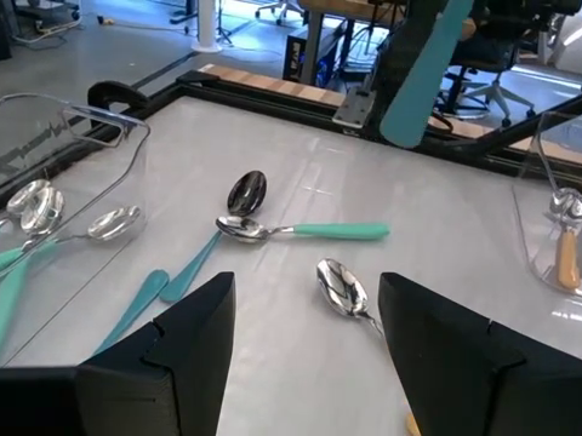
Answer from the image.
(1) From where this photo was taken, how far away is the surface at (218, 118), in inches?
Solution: 25.1 inches
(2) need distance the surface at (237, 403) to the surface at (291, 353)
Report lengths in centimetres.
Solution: 6.1 centimetres
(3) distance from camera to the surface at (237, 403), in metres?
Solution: 0.278 metres
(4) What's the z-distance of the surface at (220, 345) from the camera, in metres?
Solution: 0.084 metres
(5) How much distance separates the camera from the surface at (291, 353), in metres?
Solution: 0.318 metres
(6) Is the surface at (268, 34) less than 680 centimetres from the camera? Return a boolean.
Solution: True
